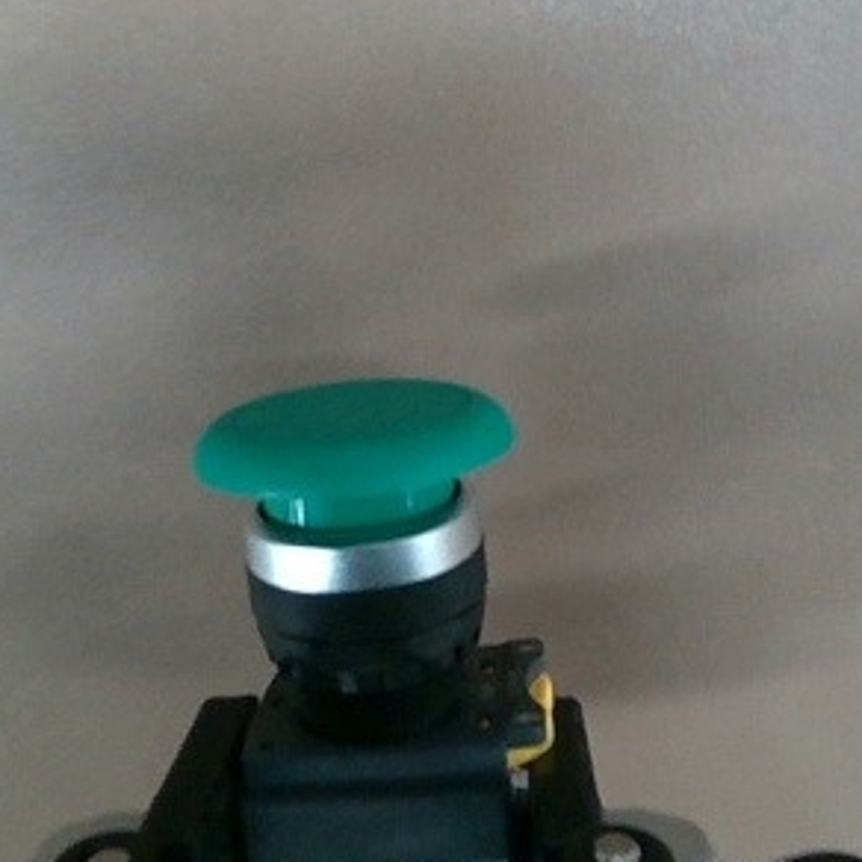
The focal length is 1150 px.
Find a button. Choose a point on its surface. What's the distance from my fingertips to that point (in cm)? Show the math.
Where the fingertips would meet: pixel (389, 757), depth ≈ 16.4 cm
Button: pixel (352, 447), depth ≈ 13.7 cm
Forward = object depth − fingertip depth = 13.7 − 16.4 = -2.7 cm
Right of the fingertips ≈ -0.3 cm
Down from the fingertips ≈ -4.7 cm
Distance = √(forward² + right² + down²) = √((-2.7)² + (-0.3)² + (-4.7)²) = 5.4 cm
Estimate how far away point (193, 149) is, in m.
0.188
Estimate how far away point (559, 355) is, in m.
0.191
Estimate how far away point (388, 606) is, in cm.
13.4
